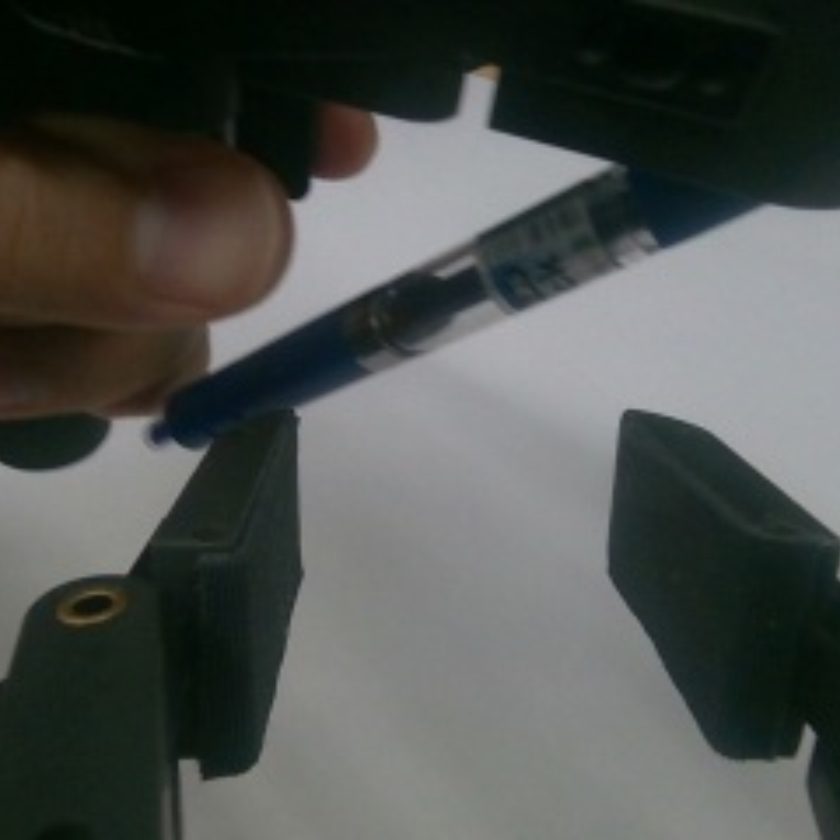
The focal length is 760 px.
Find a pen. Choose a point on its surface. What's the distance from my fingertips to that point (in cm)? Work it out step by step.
Where the fingertips would meet: pixel (435, 464), depth ≈ 11.2 cm
Pen: pixel (628, 211), depth ≈ 8.6 cm
Forward = object depth − fingertip depth = 8.6 − 11.2 = -2.6 cm
Right of the fingertips ≈ 2.0 cm
Down from the fingertips ≈ -3.0 cm
Distance = √(forward² + right² + down²) = √((-2.6)² + 2.0² + (-3.0)²) = 4.4 cm
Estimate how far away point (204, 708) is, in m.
0.09
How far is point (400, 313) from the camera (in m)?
0.10
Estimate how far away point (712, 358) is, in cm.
27.2
